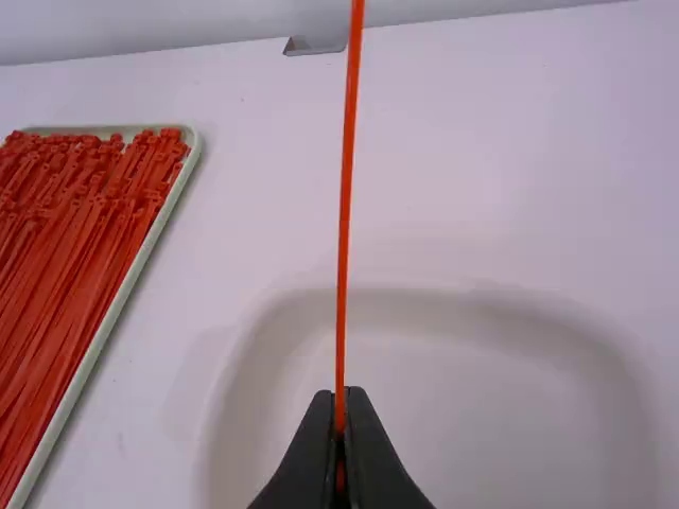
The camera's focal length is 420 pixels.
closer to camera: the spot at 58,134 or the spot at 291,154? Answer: spot at 291,154
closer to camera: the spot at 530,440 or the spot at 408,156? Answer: spot at 530,440
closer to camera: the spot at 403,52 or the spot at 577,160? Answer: spot at 577,160
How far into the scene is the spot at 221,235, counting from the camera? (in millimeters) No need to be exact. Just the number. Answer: 305
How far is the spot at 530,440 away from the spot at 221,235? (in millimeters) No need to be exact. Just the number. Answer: 232
